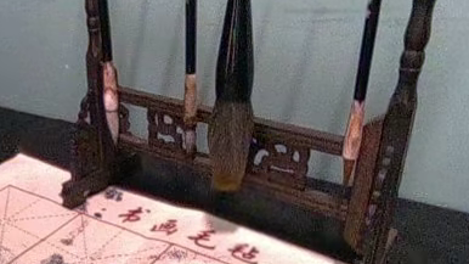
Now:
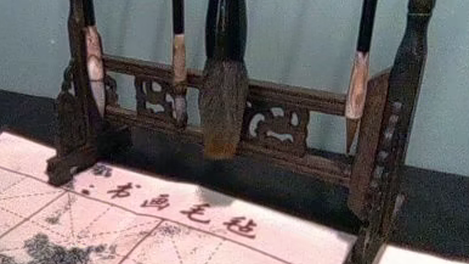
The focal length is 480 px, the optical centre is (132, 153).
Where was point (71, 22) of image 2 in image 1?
[89, 56]
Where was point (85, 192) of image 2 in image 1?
[98, 215]
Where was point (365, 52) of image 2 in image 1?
[361, 100]
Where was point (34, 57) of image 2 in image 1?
[49, 81]
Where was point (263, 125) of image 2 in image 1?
[266, 160]
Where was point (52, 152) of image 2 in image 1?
[67, 176]
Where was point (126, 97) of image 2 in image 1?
[139, 127]
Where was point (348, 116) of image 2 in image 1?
[345, 156]
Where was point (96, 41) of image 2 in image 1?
[112, 75]
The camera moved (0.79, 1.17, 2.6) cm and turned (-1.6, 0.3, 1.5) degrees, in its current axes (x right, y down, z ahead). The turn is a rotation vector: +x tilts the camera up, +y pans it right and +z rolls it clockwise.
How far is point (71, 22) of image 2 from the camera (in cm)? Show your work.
Same point in image 1: (89, 56)
Lens distortion: small
With the camera's turn undone = (89, 56) rotated by (1.6, -0.3, -1.5) degrees = (83, 43)
Shift in y = 43 - 22 = 21 px
Pixels from centre = 43 - 153 = -110 px
Depth = (focal length × move down - pixels from centre × move ahead) / shift = (480 × 1.17 - (-110) × 2.6) / 21 = (561.6 - (-286)) / 21 = 847.6 / 21 = 40.4 cm
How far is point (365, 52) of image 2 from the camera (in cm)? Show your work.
Same point in image 1: (361, 100)
Lens distortion: small
With the camera's turn undone = (361, 100) rotated by (1.6, -0.3, -1.5) degrees = (357, 81)
Shift in y = 81 - 52 = 29 px
Pixels from centre = 81 - 153 = -72 px
Depth = (focal length × move down - pixels from centre × move ahead) / shift = (480 × 1.17 - (-72) × 2.6) / 29 = (561.6 - (-187.2)) / 29 = 748.8 / 29 = 25.8 cm
